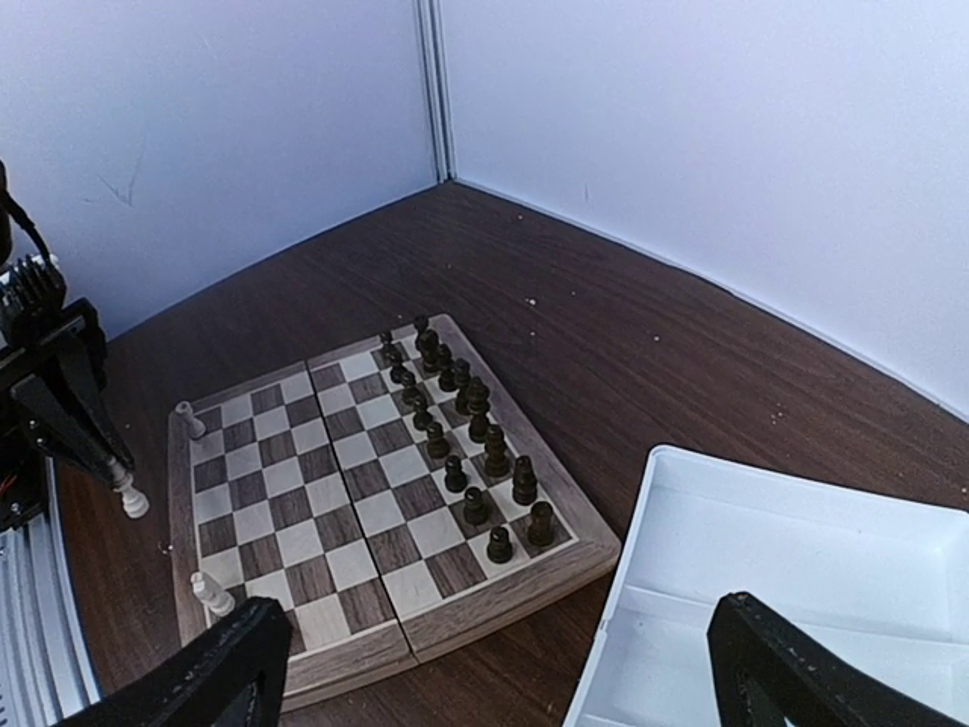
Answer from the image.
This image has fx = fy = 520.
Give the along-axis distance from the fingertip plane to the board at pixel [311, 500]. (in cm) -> 20.7 cm.
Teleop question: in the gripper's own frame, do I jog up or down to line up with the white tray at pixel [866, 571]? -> Down.
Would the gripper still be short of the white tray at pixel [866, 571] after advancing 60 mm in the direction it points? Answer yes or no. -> Yes.
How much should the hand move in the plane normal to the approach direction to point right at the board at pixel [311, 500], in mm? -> Left 129 mm / down 139 mm.
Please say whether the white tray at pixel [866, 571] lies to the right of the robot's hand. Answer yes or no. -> Yes.
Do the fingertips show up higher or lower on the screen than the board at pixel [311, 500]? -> Lower.
